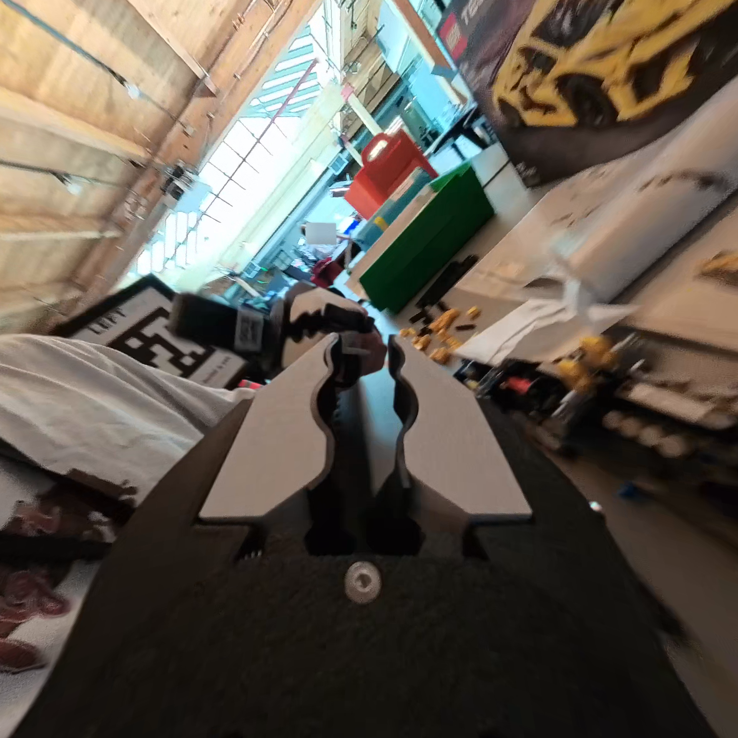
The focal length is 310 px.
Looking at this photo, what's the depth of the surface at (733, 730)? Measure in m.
Roughly 0.096 meters.

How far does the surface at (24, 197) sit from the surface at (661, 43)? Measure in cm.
Roughly 514.9 centimeters in a straight line.

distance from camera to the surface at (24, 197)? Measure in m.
Looks like 3.272 meters.

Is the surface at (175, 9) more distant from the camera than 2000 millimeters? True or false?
True.

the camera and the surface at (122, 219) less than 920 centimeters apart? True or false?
True.

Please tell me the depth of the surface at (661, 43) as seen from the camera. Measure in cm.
Maybe 26.5 centimeters.

